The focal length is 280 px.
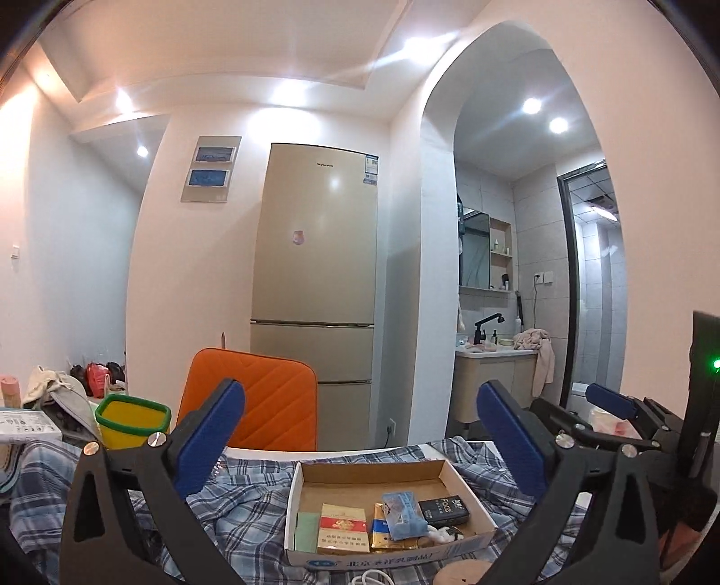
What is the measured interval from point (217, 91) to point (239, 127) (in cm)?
36.7

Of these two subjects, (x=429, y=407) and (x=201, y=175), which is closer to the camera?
(x=429, y=407)

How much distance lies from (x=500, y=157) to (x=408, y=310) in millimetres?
1567

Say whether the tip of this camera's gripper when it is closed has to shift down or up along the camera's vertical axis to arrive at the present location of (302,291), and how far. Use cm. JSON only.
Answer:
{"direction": "up", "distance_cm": 7.0}

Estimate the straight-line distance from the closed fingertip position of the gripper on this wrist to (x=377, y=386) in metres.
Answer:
1.67

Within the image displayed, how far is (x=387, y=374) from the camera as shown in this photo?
1617 mm

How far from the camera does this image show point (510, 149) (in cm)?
168.3

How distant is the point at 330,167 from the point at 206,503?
4.126ft

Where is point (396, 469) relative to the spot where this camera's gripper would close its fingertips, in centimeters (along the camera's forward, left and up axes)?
(24.5, -6.0, -23.1)

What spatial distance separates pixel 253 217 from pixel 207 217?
0.29 metres

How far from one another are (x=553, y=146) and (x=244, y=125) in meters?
2.28

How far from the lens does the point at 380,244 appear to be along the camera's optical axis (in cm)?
177.0

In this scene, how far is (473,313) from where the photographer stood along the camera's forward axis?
192.1 centimetres

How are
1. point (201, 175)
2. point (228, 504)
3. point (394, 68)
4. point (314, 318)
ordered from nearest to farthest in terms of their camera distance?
point (228, 504) → point (314, 318) → point (394, 68) → point (201, 175)

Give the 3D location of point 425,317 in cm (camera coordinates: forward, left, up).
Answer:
(133.6, -33.0, -8.1)

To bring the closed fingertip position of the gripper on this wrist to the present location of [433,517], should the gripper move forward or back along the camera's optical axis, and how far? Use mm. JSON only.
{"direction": "forward", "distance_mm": 135}

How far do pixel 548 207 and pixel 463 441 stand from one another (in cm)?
208.9

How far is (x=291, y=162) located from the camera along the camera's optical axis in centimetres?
110.3

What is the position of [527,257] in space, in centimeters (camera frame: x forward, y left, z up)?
(199.1, -141.5, 36.0)

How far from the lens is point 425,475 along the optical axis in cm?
37.8

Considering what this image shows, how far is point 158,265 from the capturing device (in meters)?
1.35

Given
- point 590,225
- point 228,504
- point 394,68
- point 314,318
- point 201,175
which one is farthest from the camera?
point 590,225

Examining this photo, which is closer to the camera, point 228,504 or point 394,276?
point 228,504

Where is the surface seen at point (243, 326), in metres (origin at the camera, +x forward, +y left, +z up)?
(1.490, 0.662, -0.146)

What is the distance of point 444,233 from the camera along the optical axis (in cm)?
138.5

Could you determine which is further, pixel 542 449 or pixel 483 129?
pixel 483 129

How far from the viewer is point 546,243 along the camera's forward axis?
1789 mm
